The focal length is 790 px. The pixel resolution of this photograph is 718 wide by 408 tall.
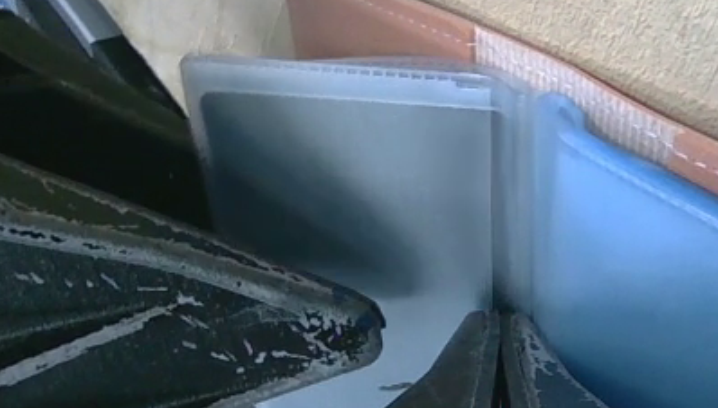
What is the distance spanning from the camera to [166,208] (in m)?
0.155

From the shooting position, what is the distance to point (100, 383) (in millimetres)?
134

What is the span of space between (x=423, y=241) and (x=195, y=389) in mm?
45

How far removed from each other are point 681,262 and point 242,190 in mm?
80

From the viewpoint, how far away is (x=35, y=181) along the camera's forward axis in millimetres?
120

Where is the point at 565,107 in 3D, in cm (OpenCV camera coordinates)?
(3.0, -1.4, 11.2)

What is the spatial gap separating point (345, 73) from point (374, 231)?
0.029 meters

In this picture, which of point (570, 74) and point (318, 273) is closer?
point (570, 74)

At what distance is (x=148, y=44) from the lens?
0.945ft

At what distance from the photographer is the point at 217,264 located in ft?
0.415

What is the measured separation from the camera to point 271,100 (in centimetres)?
13.7

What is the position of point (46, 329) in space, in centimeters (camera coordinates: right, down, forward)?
(-4.5, 1.8, 12.7)

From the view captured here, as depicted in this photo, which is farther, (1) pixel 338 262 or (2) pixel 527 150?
(1) pixel 338 262

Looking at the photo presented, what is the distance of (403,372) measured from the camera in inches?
6.11

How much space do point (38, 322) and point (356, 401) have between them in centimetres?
6.2

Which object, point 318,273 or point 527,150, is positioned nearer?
point 527,150

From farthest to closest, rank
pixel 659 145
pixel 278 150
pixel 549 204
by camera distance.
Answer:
pixel 278 150
pixel 549 204
pixel 659 145

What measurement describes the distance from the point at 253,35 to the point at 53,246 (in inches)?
4.09

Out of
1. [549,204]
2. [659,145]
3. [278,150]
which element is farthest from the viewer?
[278,150]

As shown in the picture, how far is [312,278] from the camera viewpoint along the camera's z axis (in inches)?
5.33

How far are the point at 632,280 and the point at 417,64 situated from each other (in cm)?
5.4

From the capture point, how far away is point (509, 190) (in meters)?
0.130

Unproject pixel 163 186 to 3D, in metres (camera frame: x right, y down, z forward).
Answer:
(-0.035, -0.003, 0.153)
